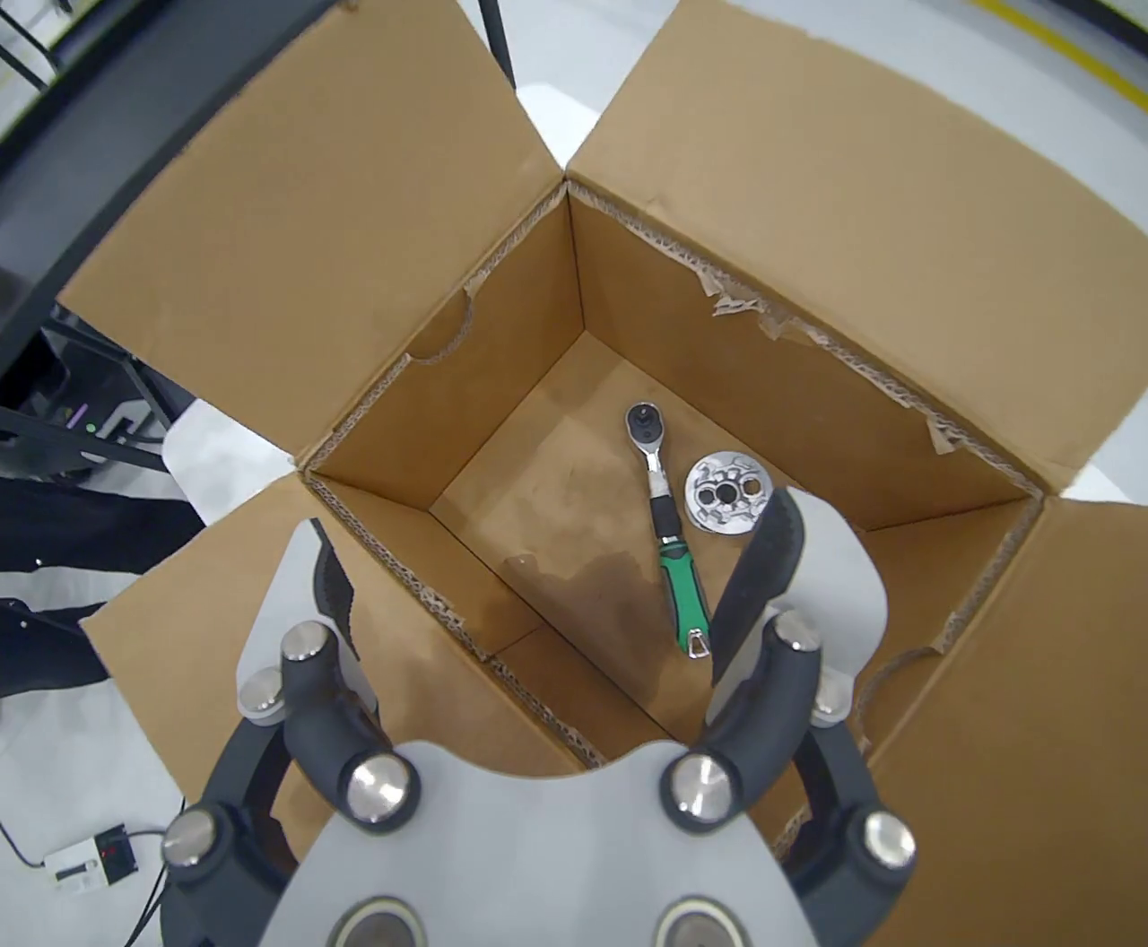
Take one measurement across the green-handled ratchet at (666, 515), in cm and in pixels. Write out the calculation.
Physical span ≈ 20.0 cm
Endpoints: (640, 402), (699, 658)
Span in the image = √((699 − 640)² + (658 − 402)²) = 263 px
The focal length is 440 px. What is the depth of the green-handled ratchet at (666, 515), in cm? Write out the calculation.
Distance = focal length × physical span / span in the image = 440 × 20.0 / 263 = 33.5 cm
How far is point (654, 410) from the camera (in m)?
0.349
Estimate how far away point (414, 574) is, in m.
0.230
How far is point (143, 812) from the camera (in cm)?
97.6
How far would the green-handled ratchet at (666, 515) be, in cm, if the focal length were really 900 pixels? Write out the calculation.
Distance = focal length × physical span / span in the image = 900 × 20.0 / 263 = 68.4 cm
